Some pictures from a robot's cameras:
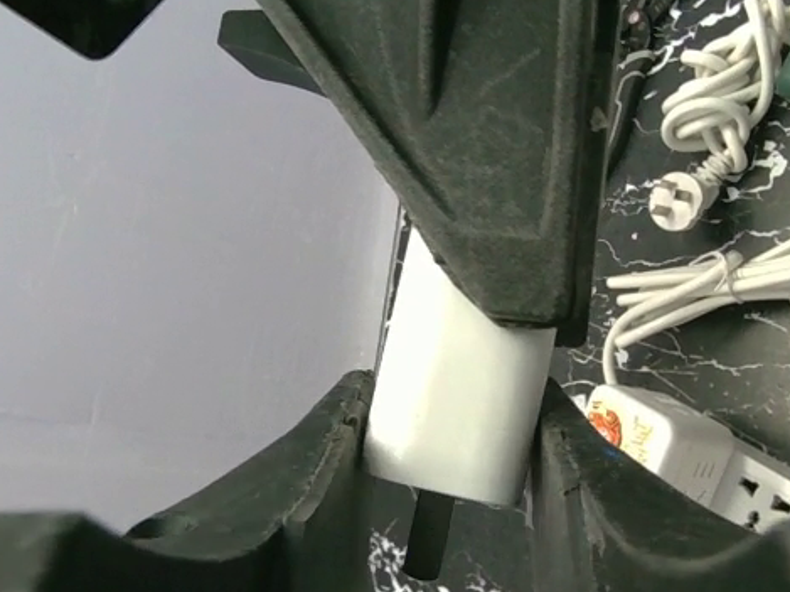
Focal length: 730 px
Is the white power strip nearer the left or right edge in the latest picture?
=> right
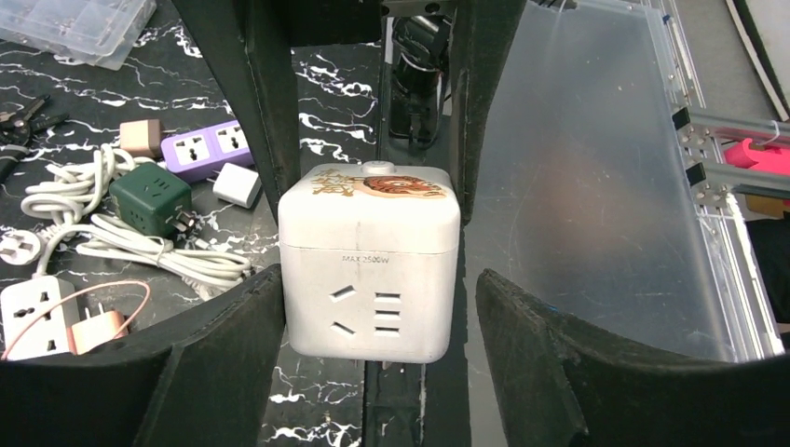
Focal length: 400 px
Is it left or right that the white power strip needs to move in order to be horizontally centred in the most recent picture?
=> right
